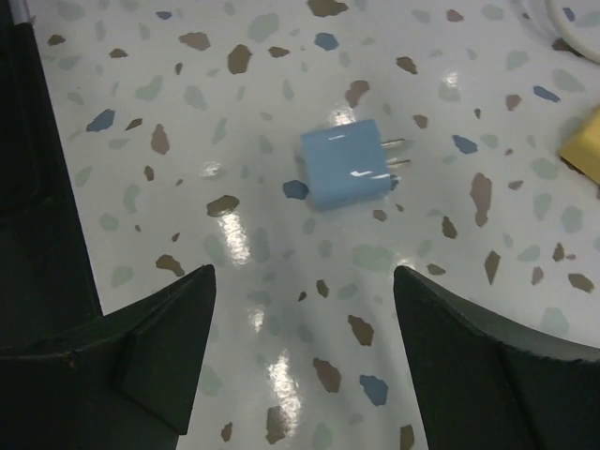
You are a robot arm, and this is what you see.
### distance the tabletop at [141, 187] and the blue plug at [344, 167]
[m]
About 0.129 m.

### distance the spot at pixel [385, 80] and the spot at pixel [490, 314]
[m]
About 0.177 m.

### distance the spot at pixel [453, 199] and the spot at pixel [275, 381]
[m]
About 0.145 m.

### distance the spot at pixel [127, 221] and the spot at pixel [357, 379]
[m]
About 0.166 m.

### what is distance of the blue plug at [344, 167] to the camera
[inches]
I'd estimate 7.6 in.

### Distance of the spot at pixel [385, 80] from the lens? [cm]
22.7 cm.

